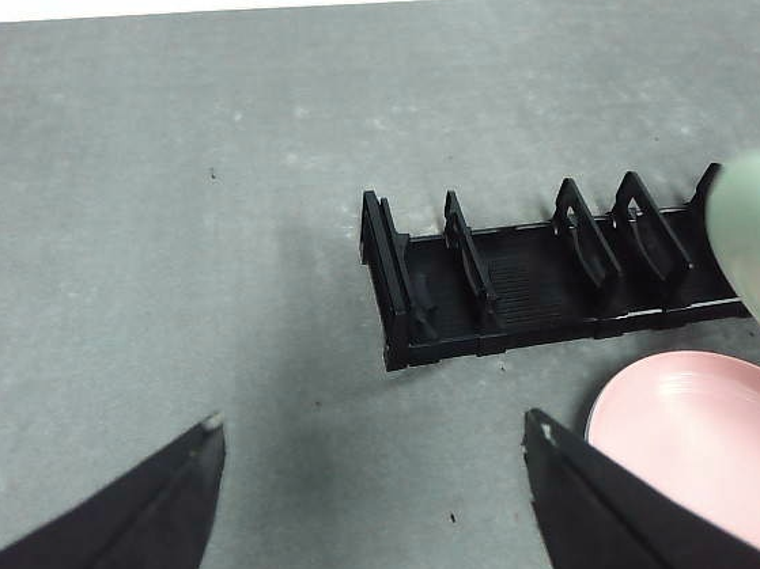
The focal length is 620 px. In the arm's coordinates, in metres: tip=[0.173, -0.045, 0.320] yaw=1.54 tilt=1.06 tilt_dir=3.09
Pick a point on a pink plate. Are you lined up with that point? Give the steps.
Pink plate: at (702, 424)
Spot straight below the gripper: below the image
Error right in the image ≈ 0.249 m
Error up in the image ≈ 0.155 m
Image right, in the arm's axes = (cos(yaw), sin(yaw)) = (cos(1.54), sin(1.54)) = (0.031, 1.000)
Image up, in the arm's axes = (-sin(yaw), cos(yaw)) = (-1.000, 0.031)
Move = error right × image right + error up × image up = 0.249 × (0.031, 1.000) + 0.155 × (-1.000, 0.031) = (-0.147, 0.254) m
Target = tip + move = (0.173, -0.045) + (-0.147, 0.254) = (0.026, 0.209) m
Distance to move = √((-0.147)² + 0.254²) = 0.293 m
Lined up (within 0.02 m)? 0.293 ≥ 0.02, so no
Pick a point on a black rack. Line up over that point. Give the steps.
Black rack: at (578, 274)
Spot straight below the gripper: below the image
Error right in the image ≈ 0.179 m
Error up in the image ≈ 0.281 m
Image right, in the arm's axes = (cos(yaw), sin(yaw)) = (cos(1.54), sin(1.54)) = (0.031, 1.000)
Image up, in the arm's axes = (-sin(yaw), cos(yaw)) = (-1.000, 0.031)
Move = error right × image right + error up × image up = 0.179 × (0.031, 1.000) + 0.281 × (-1.000, 0.031) = (-0.275, 0.188) m
Target = tip + move = (0.173, -0.045) + (-0.275, 0.188) = (-0.102, 0.143) m
Distance to move = √((-0.275)² + 0.188²) = 0.333 m
Lined up before moving (within 0.02 m)? 0.333 ≥ 0.02, so no
